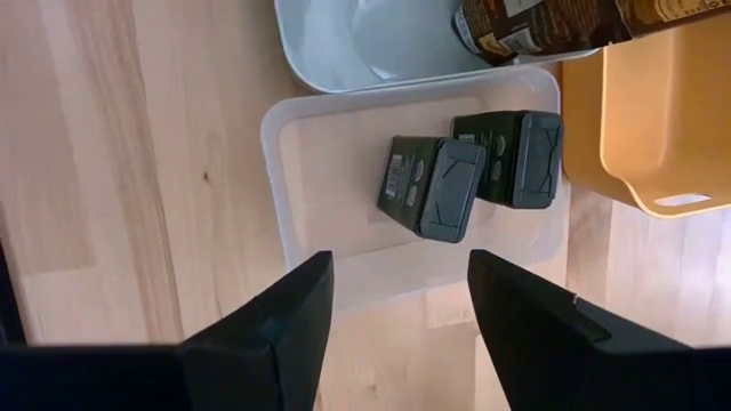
- Suppose a robot must pull the yellow tray seen at (x=645, y=90), not push it, so it ends up further off-centre in the image. Which side of the yellow tray seen at (x=645, y=90) should the gripper hold, right or left?
- right
- Hit the yellow tray seen at (x=645, y=90) from its left side, as seen in the image: would it move toward the picture's middle?
- no
